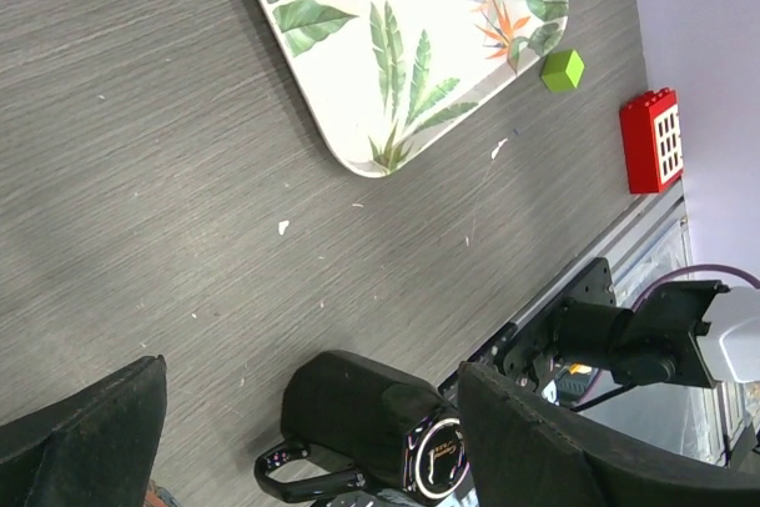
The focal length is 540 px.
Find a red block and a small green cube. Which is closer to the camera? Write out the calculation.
Red block: pixel (648, 115), depth ≈ 56.3 cm
Small green cube: pixel (563, 66), depth ≈ 48.1 cm
Comparison: 48.1 < 56.3
Closer: small green cube
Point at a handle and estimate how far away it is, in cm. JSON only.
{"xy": [321, 487], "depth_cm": 31.2}
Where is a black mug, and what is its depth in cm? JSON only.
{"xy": [368, 418], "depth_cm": 31.4}
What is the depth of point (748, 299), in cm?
41.3
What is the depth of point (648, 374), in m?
0.448
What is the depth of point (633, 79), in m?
0.592
